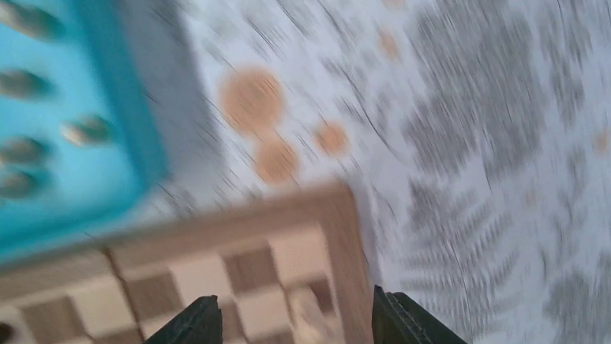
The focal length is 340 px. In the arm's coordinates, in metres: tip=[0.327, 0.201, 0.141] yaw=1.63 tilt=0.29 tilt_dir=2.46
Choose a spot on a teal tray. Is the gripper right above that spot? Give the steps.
Teal tray: pixel (96, 178)
Going straight down, the gripper lands at: (268, 210)
Gap right in the image ≈ -0.101 m
Gap up in the image ≈ 0.020 m
Image right, in the arm's axes = (cos(yaw), sin(yaw)) = (cos(1.63), sin(1.63)) = (-0.059, 0.998)
Image up, in the arm's axes = (-sin(yaw), cos(yaw)) = (-0.998, -0.059)
Move = gap right × image right + gap up × image up = -0.101 × (-0.059, 0.998) + 0.020 × (-0.998, -0.059) = (-0.014, -0.102) m
Goal = tip + move = (0.327, 0.201) + (-0.014, -0.102) = (0.313, 0.099) m
Distance to move = √((-0.014)² + (-0.102)²) = 0.103 m
Lined up (within 0.02 m)? 0.103 ≥ 0.02, so no
